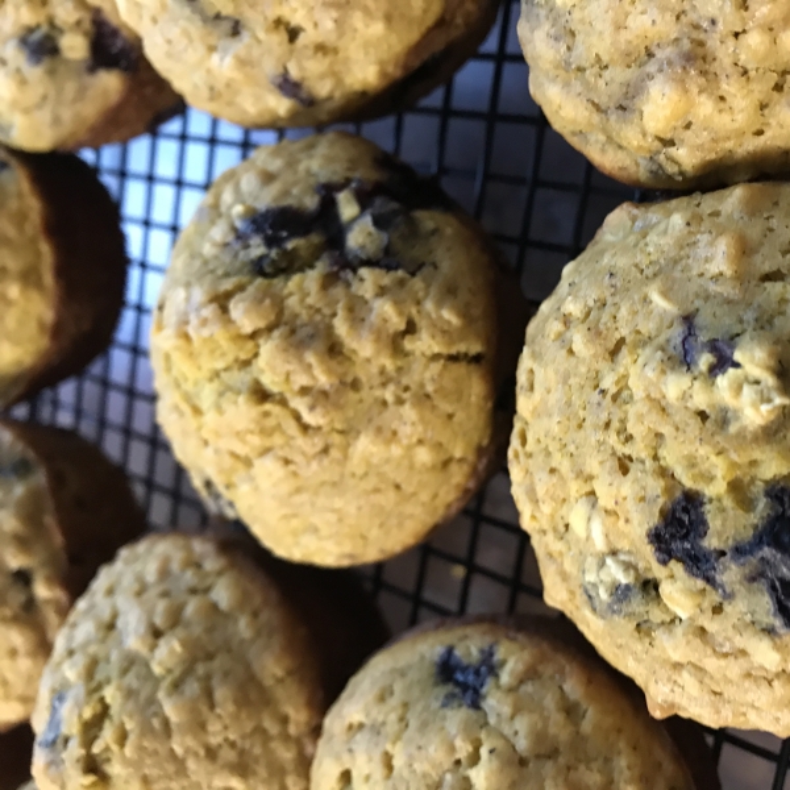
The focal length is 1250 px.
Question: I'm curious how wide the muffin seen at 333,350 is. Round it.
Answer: About 7 cm.

